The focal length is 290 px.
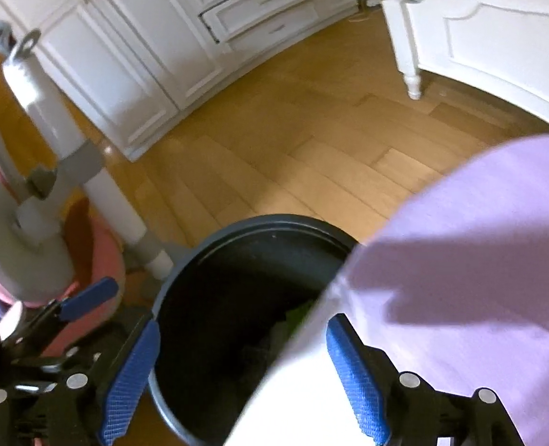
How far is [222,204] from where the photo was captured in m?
1.103

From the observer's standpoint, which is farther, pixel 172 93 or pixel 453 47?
pixel 172 93

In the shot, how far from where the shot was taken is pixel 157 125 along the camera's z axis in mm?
1650

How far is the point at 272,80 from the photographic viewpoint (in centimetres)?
159.3

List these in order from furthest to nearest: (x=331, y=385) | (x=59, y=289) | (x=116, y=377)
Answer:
(x=59, y=289), (x=331, y=385), (x=116, y=377)

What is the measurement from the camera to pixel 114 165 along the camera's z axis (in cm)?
183.0

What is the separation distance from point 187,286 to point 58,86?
157.0cm

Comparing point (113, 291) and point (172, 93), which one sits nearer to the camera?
point (113, 291)

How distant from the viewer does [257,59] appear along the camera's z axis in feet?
5.806

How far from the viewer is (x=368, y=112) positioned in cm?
111.1

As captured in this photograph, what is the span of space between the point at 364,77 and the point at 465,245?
1388mm

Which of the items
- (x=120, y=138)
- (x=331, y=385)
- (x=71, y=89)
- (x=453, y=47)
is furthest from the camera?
(x=120, y=138)

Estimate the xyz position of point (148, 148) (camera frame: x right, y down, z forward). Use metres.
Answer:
(-0.774, -0.485, 1.702)

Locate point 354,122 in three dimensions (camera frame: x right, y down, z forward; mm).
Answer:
(325, -403, 1103)

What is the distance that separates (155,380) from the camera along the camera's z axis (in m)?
0.271

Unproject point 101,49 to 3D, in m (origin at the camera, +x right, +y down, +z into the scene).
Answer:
(-0.896, -0.983, 1.205)

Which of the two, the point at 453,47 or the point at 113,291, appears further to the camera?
the point at 453,47

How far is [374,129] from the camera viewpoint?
1.037 metres

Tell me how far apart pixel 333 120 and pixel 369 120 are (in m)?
0.151

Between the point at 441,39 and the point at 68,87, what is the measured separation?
1746 mm

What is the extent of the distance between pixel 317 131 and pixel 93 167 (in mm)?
862

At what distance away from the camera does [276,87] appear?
4.997 ft

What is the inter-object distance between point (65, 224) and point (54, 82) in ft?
3.765
